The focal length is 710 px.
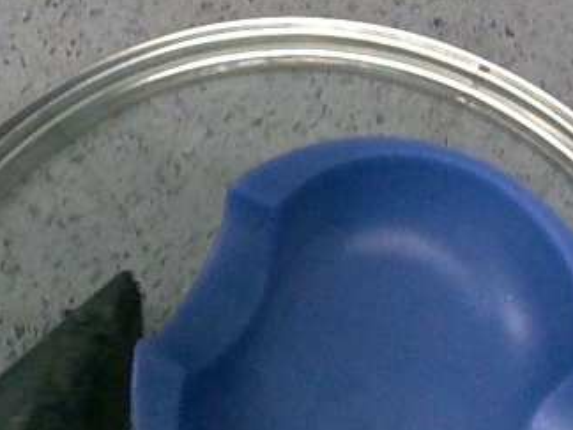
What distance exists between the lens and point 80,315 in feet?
0.292

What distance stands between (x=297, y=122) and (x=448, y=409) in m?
0.082

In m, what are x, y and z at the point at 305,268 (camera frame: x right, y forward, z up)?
(0.002, 0.088, -0.006)

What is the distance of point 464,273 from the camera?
0.292 ft

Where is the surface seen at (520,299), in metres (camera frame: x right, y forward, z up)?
(0.029, 0.087, -0.010)

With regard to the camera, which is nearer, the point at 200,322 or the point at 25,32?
the point at 200,322

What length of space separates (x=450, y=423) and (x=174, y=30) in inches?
4.33

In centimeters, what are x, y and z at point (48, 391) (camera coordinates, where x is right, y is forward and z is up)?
(-2.5, 7.5, -1.8)

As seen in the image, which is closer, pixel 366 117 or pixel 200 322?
pixel 200 322

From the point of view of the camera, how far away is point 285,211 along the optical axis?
8.5 cm

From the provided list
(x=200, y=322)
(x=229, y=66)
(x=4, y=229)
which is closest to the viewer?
(x=200, y=322)

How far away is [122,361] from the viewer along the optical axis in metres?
0.091

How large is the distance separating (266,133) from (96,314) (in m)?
0.071

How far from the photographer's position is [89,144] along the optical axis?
145mm

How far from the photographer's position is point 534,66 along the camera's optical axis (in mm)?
168

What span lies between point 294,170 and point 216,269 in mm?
15

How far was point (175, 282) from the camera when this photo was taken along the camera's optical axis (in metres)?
0.136

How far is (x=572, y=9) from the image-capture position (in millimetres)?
177

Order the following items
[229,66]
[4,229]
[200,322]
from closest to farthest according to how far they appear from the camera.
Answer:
1. [200,322]
2. [4,229]
3. [229,66]

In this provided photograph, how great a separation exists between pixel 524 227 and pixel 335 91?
7.9cm

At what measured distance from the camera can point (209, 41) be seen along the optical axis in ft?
0.511

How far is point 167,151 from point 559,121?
8.8 centimetres

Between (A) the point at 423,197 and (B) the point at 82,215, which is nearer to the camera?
(A) the point at 423,197
